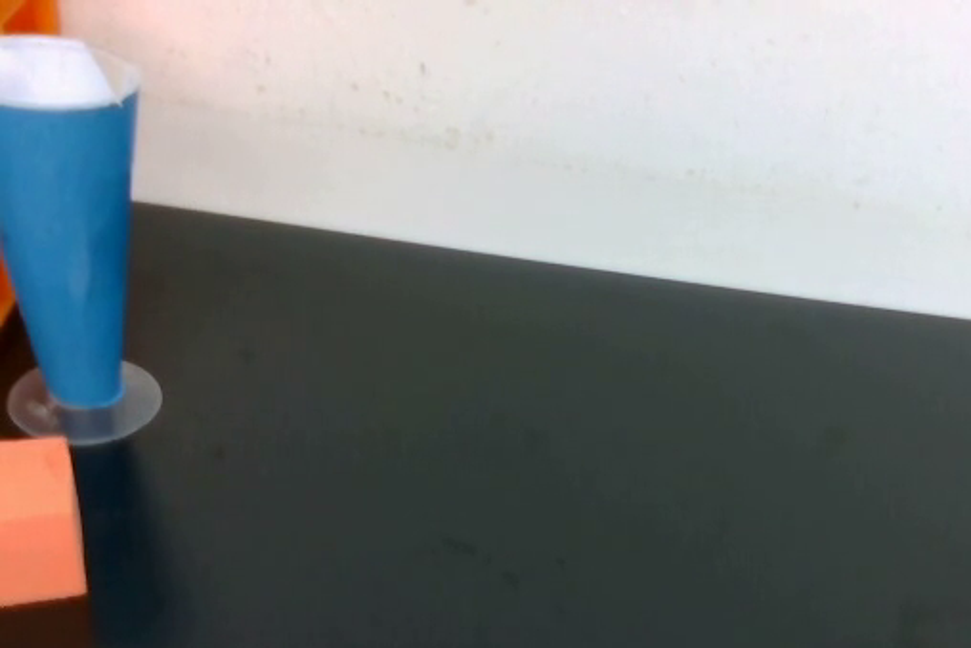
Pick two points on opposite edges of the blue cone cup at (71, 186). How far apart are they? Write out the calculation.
Physical span ≈ 14.1 cm
Edges: (63, 39), (87, 442)
Span in the image = √((87 − 63)² + (442 − 39)²) = 404 px
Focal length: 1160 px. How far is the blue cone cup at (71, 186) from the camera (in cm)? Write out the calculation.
Depth = focal length × physical span / span in the image = 1160 × 14.1 / 404 = 40.5 cm
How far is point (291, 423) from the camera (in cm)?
46.1
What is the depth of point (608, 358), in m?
0.536
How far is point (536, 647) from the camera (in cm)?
39.7
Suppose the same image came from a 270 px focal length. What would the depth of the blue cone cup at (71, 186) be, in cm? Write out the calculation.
Depth = focal length × physical span / span in the image = 270 × 14.1 / 404 = 9.4 cm
